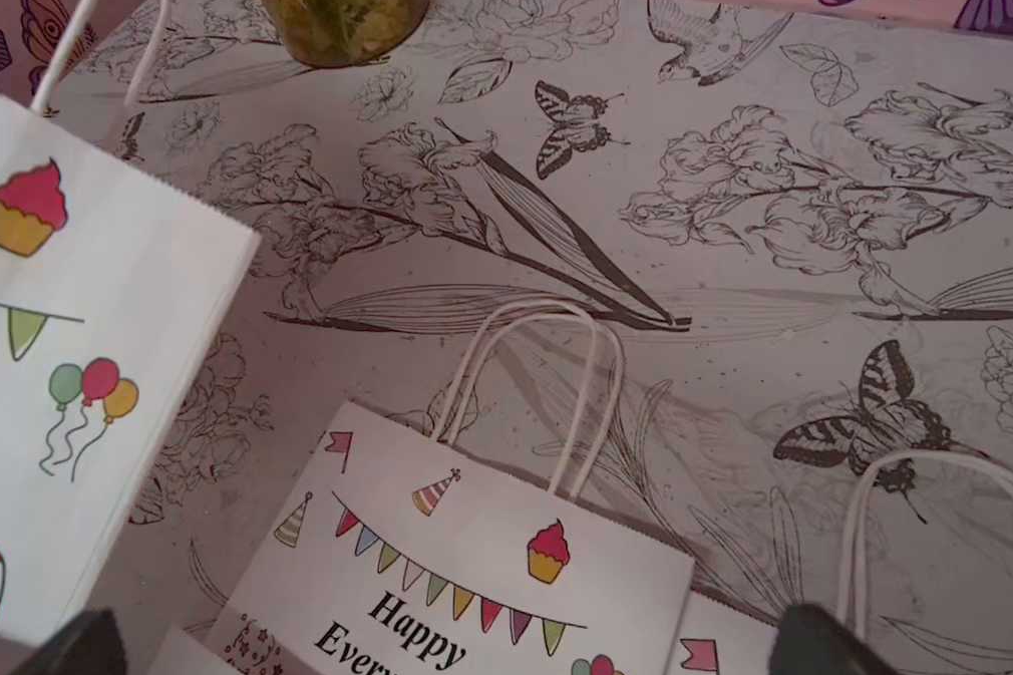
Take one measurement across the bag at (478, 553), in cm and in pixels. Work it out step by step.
True size ~ 20.3 cm
Opposite edges: (311, 458), (664, 659)
Size in pixels = sqrt((664 - 311)**2 + (659 - 458)**2) = 406 px
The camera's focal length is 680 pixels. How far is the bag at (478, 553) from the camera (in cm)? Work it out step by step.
Depth = focal length * true size / size in pixels = 680 * 20.3 / 406 = 34.0 cm
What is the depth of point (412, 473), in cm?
37.2
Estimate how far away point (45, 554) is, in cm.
18.9
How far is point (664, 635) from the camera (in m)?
0.304
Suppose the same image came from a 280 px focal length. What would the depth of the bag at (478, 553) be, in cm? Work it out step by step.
Depth = focal length * true size / size in pixels = 280 * 20.3 / 406 = 14.0 cm
